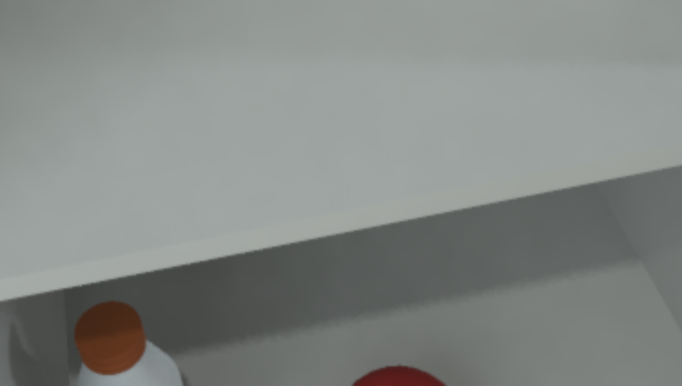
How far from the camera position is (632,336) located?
2.126ft

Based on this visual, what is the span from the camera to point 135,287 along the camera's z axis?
2.230ft

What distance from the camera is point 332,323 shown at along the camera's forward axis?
658 mm

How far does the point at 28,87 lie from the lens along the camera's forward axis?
35.8 cm

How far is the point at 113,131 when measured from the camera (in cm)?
34.2

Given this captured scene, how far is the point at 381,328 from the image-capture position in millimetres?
655

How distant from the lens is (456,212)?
2.339 ft

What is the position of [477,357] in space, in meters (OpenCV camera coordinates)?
(0.078, 0.095, 0.640)

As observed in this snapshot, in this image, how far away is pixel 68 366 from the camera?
639mm

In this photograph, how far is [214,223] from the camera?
31.5 cm
